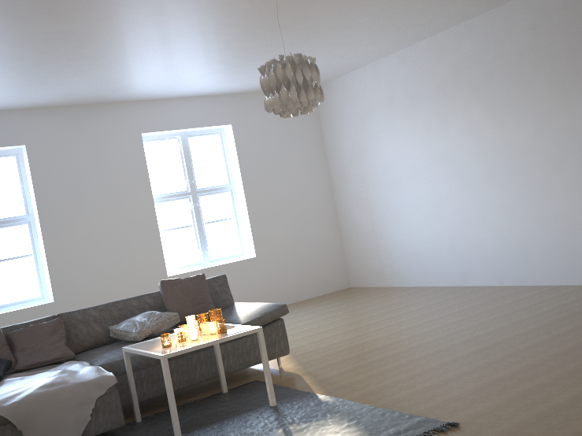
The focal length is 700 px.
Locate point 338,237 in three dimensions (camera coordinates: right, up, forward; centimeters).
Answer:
(65, -26, 958)

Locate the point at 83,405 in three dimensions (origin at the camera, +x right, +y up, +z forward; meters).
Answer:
(-1.21, -1.10, 4.13)

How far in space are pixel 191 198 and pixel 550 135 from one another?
170 inches

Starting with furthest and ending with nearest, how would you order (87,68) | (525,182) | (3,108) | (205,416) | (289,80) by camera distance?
(3,108) → (525,182) → (87,68) → (205,416) → (289,80)

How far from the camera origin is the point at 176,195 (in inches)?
339

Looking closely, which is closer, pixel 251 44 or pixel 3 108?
pixel 251 44

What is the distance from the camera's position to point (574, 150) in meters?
6.34

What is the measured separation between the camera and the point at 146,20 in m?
5.23

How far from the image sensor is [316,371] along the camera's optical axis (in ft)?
16.7

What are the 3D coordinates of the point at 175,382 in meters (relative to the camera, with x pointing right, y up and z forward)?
(-0.81, -1.15, 4.92)

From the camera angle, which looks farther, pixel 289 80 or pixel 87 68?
pixel 87 68

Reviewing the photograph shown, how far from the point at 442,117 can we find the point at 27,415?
5340 mm

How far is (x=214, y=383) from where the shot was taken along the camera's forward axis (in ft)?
17.6

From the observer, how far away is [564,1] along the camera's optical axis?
6.18 m

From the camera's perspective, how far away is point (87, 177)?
785cm

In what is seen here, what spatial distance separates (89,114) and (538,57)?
4836mm

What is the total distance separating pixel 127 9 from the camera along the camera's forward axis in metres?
4.90

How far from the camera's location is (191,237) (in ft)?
28.6

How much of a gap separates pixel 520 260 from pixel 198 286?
3357mm

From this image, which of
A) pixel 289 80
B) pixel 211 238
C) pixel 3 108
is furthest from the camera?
pixel 211 238

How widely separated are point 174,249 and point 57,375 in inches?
168

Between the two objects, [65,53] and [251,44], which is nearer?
[65,53]

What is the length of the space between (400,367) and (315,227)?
4737mm
